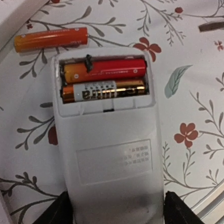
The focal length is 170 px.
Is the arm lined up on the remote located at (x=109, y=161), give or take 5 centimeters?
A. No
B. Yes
B. Yes

